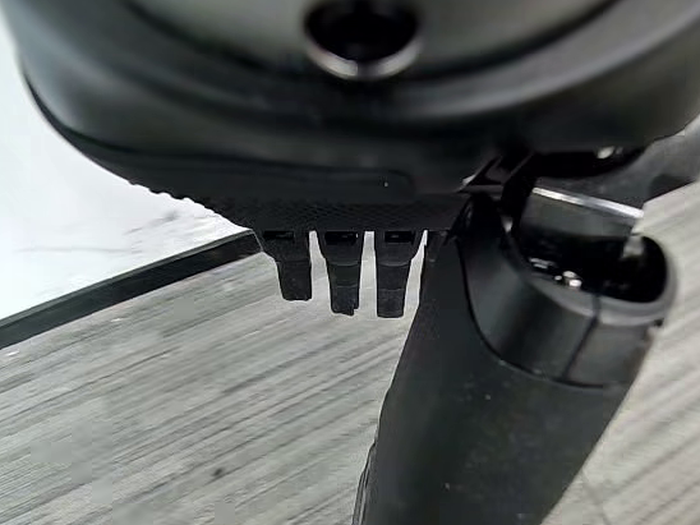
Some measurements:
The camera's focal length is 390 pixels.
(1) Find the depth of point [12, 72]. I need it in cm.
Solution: 32.2 cm, roughly.
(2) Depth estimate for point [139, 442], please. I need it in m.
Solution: Roughly 0.531 m.
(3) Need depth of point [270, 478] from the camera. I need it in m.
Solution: Somewhere near 0.521 m.
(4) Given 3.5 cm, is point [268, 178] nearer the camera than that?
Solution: nope
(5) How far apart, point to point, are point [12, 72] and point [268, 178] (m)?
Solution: Roughly 0.380 m.
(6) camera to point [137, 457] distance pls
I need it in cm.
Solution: Looks like 52.5 cm.
